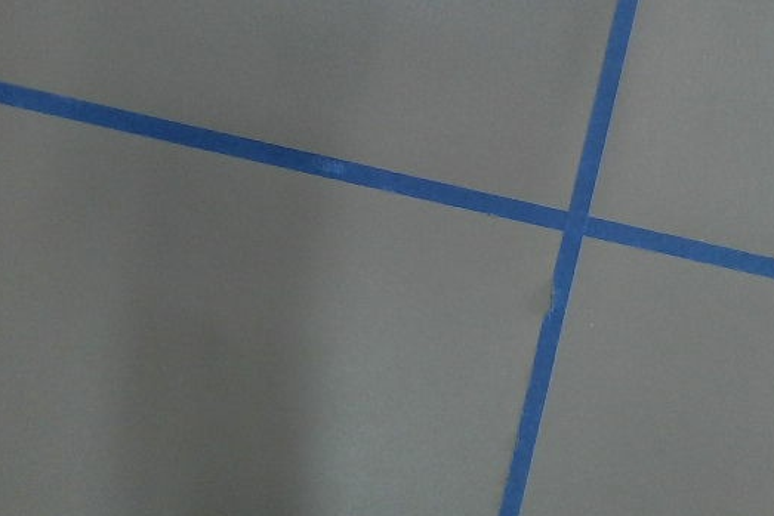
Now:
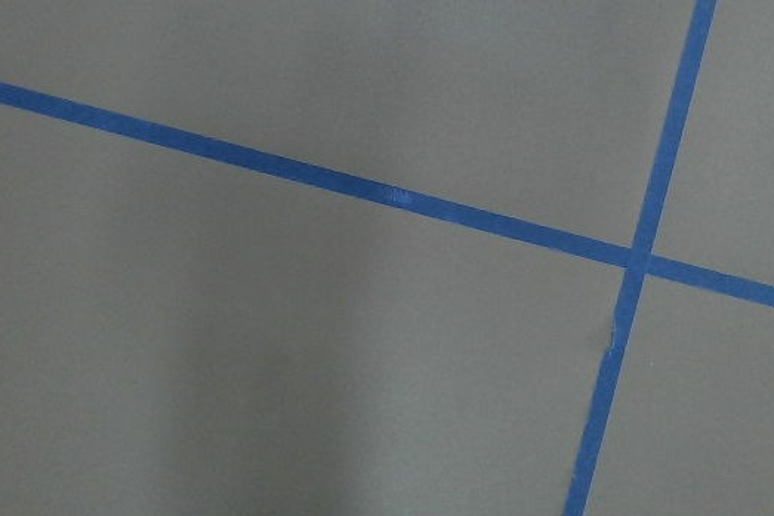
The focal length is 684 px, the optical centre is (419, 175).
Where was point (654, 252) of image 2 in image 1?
[591, 213]
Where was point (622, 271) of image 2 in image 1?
[560, 234]
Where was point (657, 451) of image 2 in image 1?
[599, 410]
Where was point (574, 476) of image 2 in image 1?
[518, 439]
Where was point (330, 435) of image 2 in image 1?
[272, 409]
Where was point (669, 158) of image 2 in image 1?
[604, 120]
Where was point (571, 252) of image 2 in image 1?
[509, 216]
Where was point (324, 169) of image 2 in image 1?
[255, 141]
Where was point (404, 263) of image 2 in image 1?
[341, 234]
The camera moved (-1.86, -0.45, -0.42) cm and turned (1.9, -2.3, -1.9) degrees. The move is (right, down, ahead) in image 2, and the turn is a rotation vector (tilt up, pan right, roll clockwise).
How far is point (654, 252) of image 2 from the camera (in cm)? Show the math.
Match in image 1: (591, 213)
Lens distortion: small
With the camera's turn undone = (591, 213) rotated by (-1.9, 2.3, 1.9) degrees = (619, 243)
Shift in x = 619 − 654 = -35 px
Pixels from centre = 619 − 419 = 200 px
Depth = (focal length × move right − pixels from centre × move ahead) / shift = (684 × (-1.86) − 200 × (-0.42)) / (-35) = (-1272.24 − (-84)) / (-35) = -1188.24 / (-35) = 33.9 cm
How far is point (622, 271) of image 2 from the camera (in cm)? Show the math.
Match in image 1: (560, 234)
Lens distortion: small
With the camera's turn undone = (560, 234) rotated by (-1.9, 2.3, 1.9) degrees = (587, 263)
Shift in x = 587 − 622 = -35 px
Pixels from centre = 587 − 419 = 168 px
Depth = (focal length × move right − pixels from centre × move ahead) / shift = (684 × (-1.86) − 168 × (-0.42)) / (-35) = (-1272.24 − (-70.56)) / (-35) = -1201.68 / (-35) = 34.3 cm
